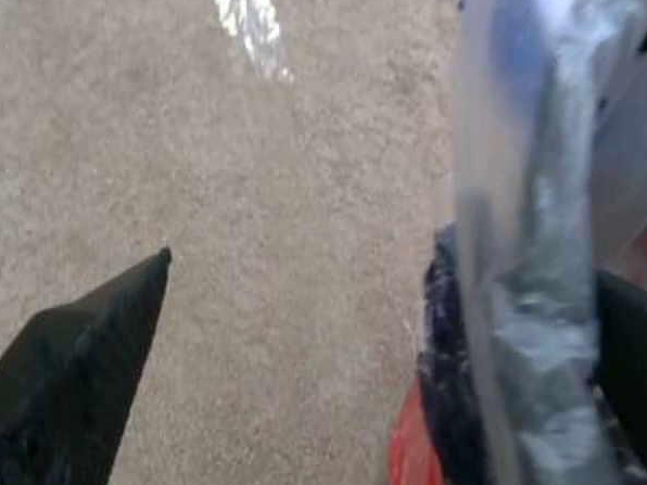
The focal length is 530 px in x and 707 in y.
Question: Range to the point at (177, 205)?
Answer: 37 centimeters.

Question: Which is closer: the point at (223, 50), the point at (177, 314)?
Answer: The point at (177, 314).

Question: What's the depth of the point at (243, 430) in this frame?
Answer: 33 centimeters.

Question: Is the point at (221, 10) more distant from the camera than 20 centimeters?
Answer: Yes.

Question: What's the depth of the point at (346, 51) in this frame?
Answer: 42 centimeters.

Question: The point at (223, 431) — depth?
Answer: 32 centimeters.

